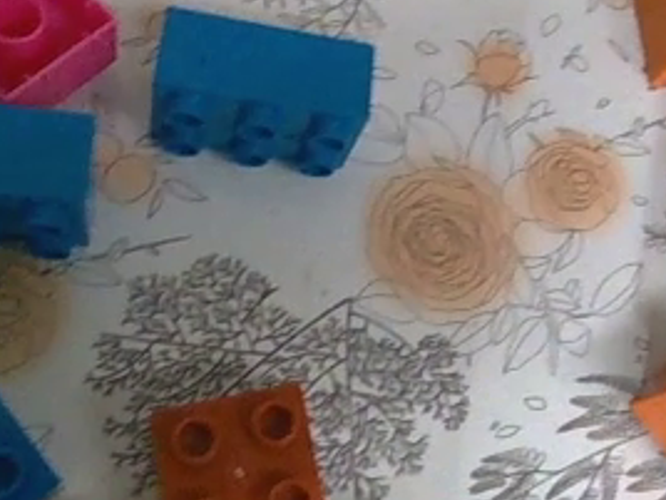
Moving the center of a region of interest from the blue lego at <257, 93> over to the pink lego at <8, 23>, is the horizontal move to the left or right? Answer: Left.
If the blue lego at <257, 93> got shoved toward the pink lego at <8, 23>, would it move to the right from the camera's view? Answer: No.
